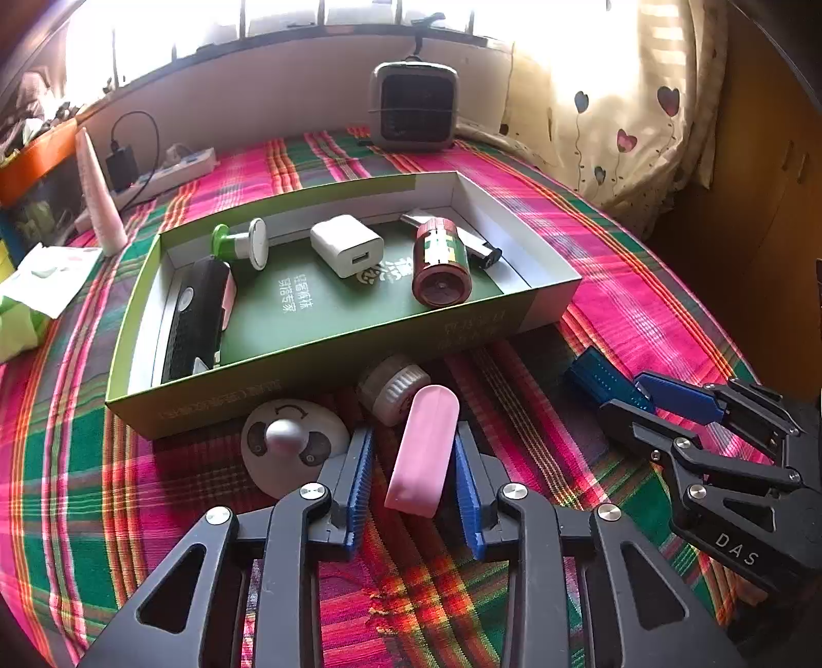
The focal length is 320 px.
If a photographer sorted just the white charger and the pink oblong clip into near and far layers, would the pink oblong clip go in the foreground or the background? the foreground
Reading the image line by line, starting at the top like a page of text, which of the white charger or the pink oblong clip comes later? the pink oblong clip
